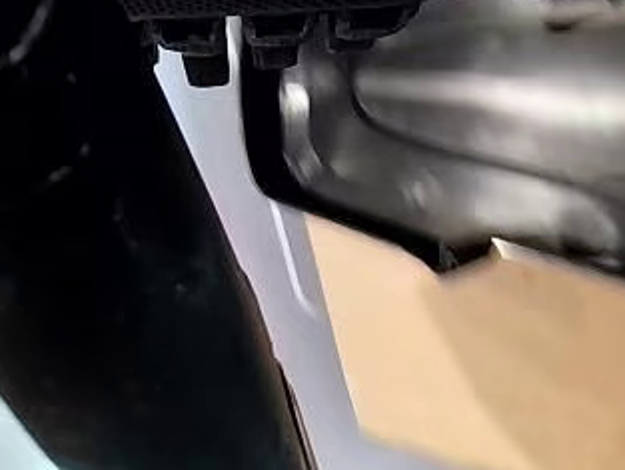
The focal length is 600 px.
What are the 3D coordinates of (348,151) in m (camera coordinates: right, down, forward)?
(0.019, -0.046, 0.337)

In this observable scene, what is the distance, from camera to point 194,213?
2.69 inches

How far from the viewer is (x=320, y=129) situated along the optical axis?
34.5 cm

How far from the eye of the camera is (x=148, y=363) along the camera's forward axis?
6.8 centimetres

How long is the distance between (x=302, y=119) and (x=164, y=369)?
294 mm

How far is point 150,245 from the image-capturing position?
0.206ft

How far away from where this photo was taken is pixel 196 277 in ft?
0.226

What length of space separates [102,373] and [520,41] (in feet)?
0.822

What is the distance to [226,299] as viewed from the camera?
0.074m

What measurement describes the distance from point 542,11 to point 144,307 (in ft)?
0.810

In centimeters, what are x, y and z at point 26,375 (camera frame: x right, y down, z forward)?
(-3.3, 1.6, 6.5)

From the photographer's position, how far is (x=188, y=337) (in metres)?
0.070

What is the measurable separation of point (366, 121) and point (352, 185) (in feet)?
0.119

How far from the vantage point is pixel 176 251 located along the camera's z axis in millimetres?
66

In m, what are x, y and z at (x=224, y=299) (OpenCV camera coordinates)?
(-0.011, 0.008, 0.074)

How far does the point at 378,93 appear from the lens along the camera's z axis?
1.033ft
